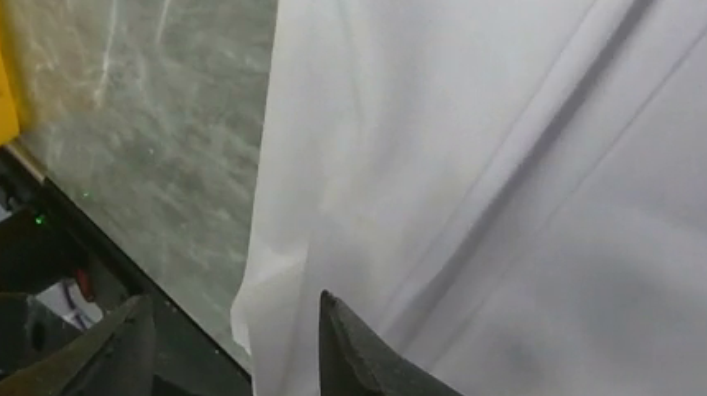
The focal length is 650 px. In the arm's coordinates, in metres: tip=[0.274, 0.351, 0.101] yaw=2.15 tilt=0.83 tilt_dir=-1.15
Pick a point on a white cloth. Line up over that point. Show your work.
White cloth: pixel (517, 151)
Going straight down, the gripper lands at: (453, 154)
Offset right in the picture: about 0.017 m
Offset up in the picture: about 0.010 m
Picture right, in the arm's axes = (cos(yaw), sin(yaw)) = (cos(2.15), sin(2.15)) = (-0.547, 0.837)
Picture up, in the arm's axes = (-sin(yaw), cos(yaw)) = (-0.837, -0.547)
Move = offset right * picture right + offset up * picture up = 0.017 * (-0.547, 0.837) + 0.010 * (-0.837, -0.547) = (-0.018, 0.009) m
Target = tip + move = (0.274, 0.351) + (-0.018, 0.009) = (0.256, 0.360) m
Distance to move = sqrt((-0.018)^2 + 0.009^2) = 0.02012 m
Lined up already (within 0.02 m)? 0.02012 >= 0.02, so no
